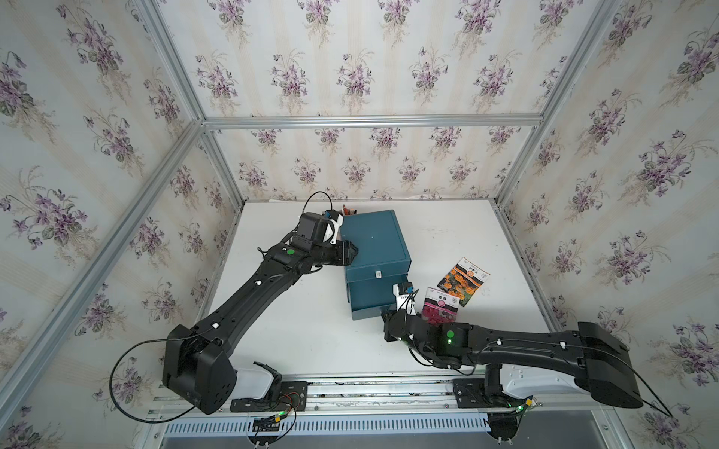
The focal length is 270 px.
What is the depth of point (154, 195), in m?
0.71
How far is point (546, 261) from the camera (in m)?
1.00
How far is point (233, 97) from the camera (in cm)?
90.9
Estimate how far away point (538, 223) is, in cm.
104.0
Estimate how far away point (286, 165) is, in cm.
112.4
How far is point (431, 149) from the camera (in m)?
1.09
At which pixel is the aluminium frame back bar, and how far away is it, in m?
(318, 119), 0.969 m
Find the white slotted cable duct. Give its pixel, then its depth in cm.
(470, 421), 71.4 cm
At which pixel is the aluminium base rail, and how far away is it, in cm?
(364, 393), 76.3 cm
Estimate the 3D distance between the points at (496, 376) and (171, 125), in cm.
113.0
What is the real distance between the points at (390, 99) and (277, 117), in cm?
40.1
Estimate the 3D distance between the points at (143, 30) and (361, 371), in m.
1.10
